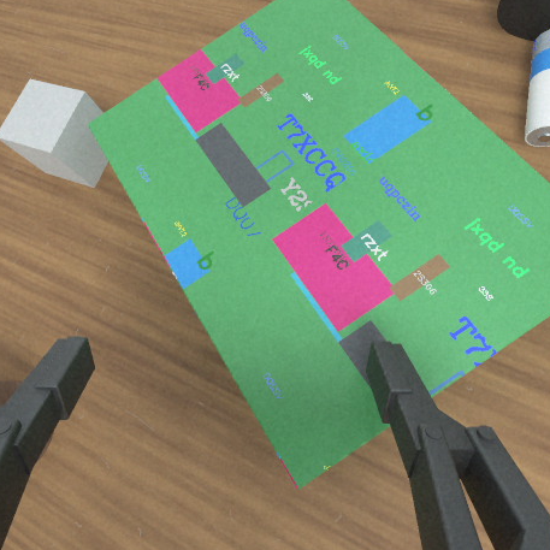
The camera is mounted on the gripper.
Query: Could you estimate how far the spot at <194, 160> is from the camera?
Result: Approximately 21.0 centimetres.
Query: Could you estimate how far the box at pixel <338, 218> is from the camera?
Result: Approximately 18.8 centimetres.
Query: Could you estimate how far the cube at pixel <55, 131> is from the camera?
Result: Approximately 23.5 centimetres.
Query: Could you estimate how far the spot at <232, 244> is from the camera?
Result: Approximately 19.3 centimetres.
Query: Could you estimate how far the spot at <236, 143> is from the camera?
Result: Approximately 20.8 centimetres.
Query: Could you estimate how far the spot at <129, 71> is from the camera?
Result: Approximately 30.1 centimetres.
